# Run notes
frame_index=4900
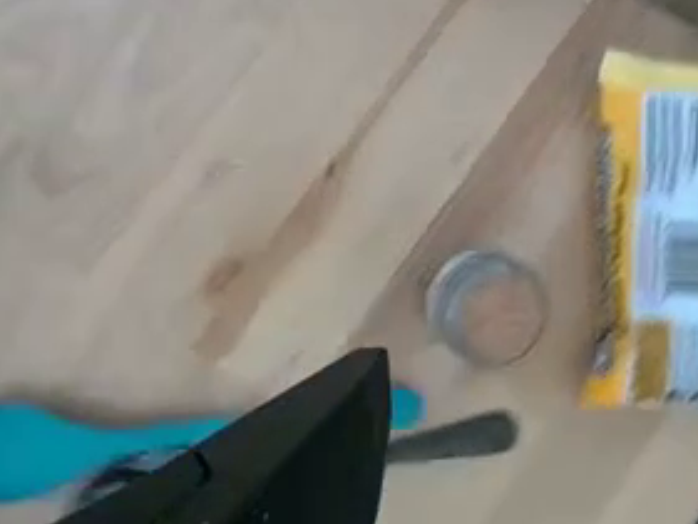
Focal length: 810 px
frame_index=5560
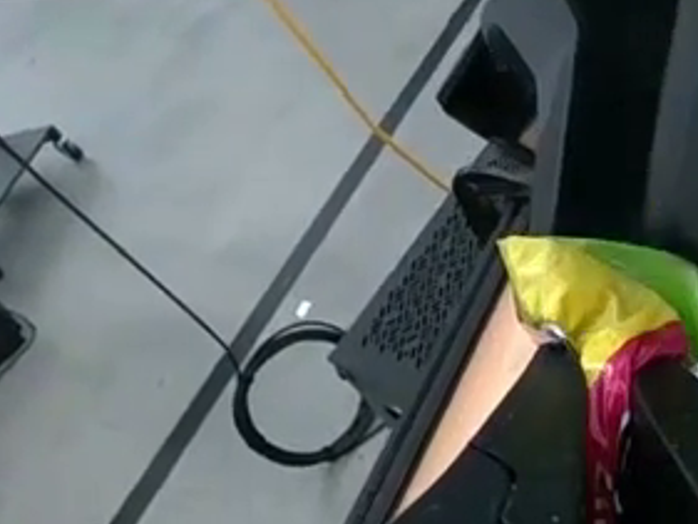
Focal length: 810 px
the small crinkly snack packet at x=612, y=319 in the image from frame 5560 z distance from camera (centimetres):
9.7
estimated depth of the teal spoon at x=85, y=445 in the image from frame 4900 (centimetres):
31.6
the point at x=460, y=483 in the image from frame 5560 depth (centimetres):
6.8
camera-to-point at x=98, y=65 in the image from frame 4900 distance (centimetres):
31.3
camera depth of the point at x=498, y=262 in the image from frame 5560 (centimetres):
60.2
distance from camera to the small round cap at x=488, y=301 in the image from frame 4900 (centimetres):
27.8
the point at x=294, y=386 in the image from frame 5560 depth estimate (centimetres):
178.6
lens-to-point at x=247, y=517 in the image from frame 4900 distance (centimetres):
6.8
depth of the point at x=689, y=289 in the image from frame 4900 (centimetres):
29.9
